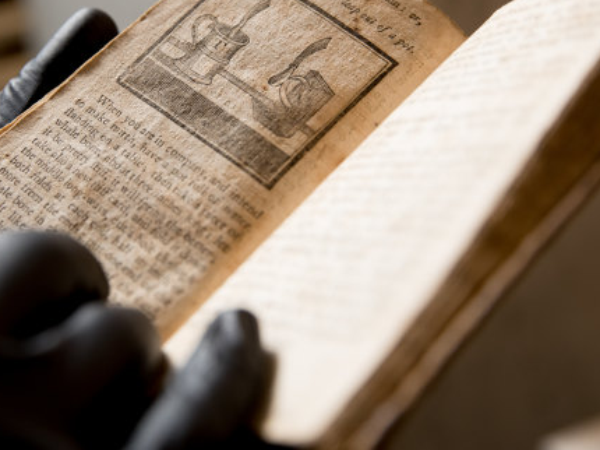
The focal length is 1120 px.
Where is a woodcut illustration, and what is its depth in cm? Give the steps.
Pixel: (256, 71)
Edges: (122, 74), (387, 71)
Apparent size = sqrt((387 - 122)**2 + (74 - 71)**2) = 265 px
True size ~ 7.8 cm
Distance = focal length * true size / apparent size = 1120 * 7.8 / 265 = 33.0 cm
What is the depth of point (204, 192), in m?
0.31
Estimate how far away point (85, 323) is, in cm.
25.7
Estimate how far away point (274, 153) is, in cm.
31.9
